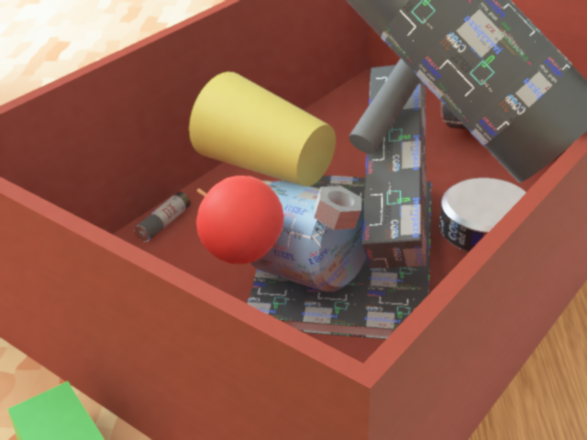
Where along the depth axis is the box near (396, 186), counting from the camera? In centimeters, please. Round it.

roughly 67 cm

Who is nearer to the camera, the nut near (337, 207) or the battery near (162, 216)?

the nut

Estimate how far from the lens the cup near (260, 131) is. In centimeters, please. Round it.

roughly 67 cm

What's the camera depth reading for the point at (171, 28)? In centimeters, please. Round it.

roughly 77 cm

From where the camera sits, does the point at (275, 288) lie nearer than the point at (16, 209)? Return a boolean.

false

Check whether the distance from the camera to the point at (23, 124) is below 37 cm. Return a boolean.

false

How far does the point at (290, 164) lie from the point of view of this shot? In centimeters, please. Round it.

roughly 66 cm

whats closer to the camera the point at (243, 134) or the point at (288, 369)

the point at (288, 369)

